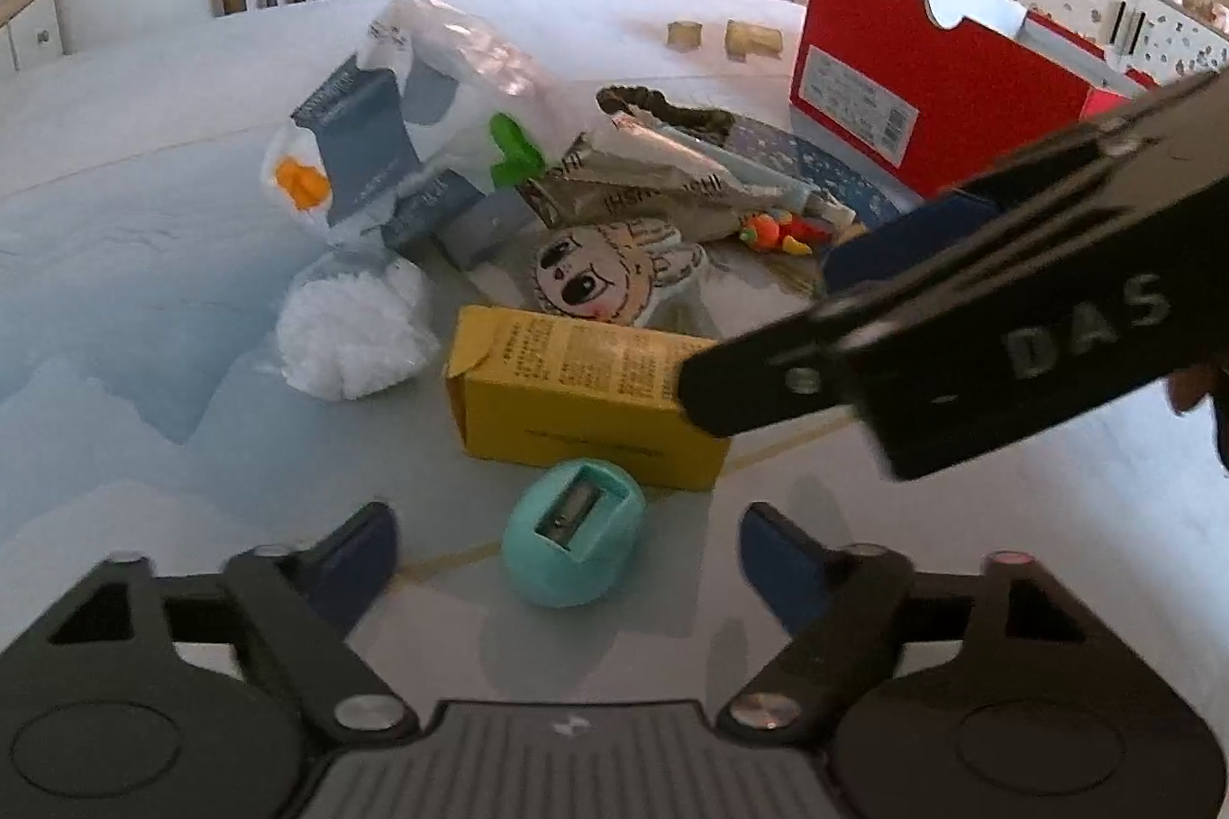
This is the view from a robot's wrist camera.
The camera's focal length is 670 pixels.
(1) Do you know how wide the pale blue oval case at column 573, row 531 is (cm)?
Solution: About 3.0 centimeters across.
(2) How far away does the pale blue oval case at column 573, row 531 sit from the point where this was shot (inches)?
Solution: 5.8 inches or so.
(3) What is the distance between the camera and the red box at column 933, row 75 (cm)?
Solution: The depth is 31.3 centimeters.
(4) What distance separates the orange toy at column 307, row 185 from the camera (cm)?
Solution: Around 23.4 centimeters.
